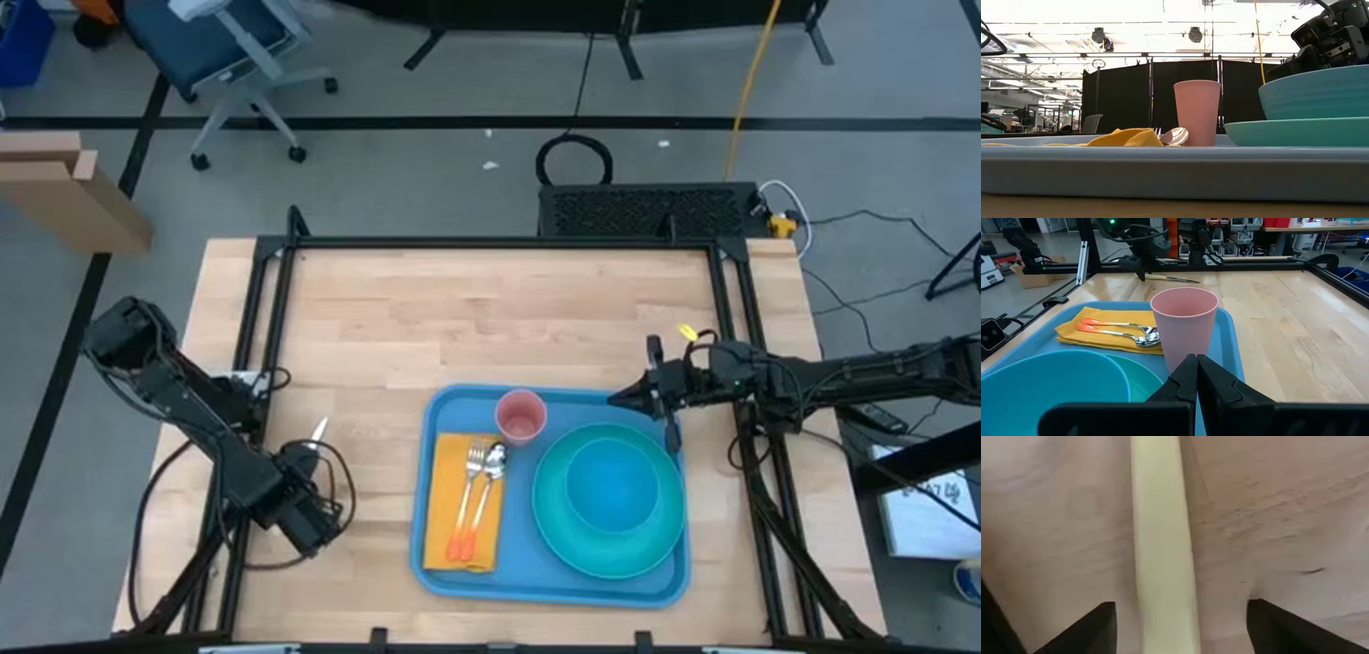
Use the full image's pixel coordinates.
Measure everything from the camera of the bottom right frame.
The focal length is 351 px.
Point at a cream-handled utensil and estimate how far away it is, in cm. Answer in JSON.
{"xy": [1162, 547], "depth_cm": 9.8}
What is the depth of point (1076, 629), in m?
0.085
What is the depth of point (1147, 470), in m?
0.091
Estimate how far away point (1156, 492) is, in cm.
9.3
